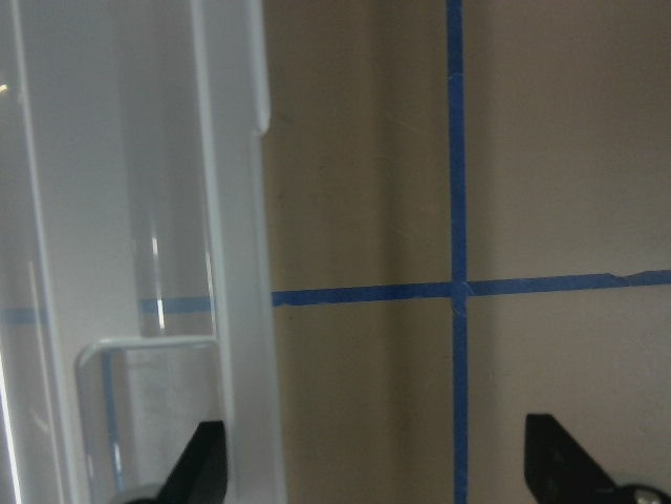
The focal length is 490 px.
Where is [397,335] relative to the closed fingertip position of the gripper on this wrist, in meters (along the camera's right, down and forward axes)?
(0.028, -0.002, 0.163)

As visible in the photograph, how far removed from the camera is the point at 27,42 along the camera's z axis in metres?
0.290

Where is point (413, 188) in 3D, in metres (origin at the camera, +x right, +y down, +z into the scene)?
(0.049, -0.041, 0.312)

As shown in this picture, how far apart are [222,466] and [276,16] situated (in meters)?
0.257

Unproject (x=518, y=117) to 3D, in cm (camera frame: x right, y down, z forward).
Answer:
(11.5, -8.6, 31.0)

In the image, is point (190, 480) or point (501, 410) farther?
point (501, 410)

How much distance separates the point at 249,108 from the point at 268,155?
1.22 inches

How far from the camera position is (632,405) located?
0.336 m

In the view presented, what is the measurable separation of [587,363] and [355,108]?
9.08 inches

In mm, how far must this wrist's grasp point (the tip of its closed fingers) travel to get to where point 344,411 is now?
175

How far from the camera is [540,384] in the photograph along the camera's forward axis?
0.331 m

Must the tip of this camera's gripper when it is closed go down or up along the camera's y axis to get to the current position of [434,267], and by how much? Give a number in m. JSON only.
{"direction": "up", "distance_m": 0.048}

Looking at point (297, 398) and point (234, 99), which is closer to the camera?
point (234, 99)

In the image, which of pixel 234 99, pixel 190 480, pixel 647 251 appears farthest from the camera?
pixel 647 251

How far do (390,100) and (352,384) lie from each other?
7.32 inches

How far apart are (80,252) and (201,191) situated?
3.38 inches

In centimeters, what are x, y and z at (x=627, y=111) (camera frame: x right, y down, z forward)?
(18.6, -9.0, 31.2)

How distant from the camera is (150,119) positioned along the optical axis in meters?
0.299

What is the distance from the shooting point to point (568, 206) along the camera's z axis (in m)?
0.318

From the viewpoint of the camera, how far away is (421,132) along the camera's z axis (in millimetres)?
308

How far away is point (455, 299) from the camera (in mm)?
322

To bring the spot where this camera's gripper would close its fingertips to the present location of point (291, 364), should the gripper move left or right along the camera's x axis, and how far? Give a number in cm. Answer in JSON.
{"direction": "left", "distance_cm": 4.2}

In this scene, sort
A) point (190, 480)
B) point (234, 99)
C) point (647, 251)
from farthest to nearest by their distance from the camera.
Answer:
point (647, 251), point (234, 99), point (190, 480)

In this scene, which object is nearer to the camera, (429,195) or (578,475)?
(578,475)

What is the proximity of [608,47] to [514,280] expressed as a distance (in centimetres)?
15.9

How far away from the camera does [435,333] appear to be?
324 mm

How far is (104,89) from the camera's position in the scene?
0.295m
